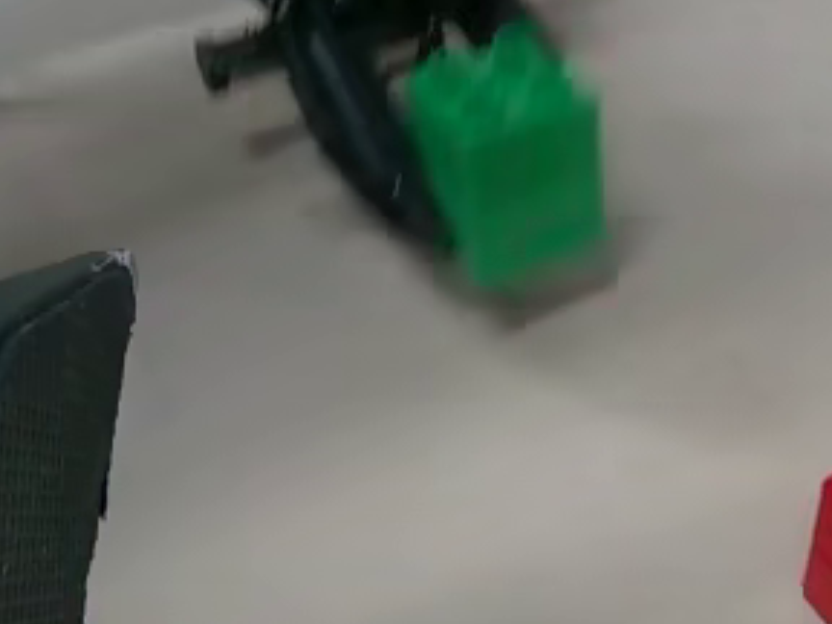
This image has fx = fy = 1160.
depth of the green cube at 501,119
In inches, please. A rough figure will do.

about 9 inches

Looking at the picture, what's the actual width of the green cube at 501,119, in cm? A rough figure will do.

about 4 centimeters

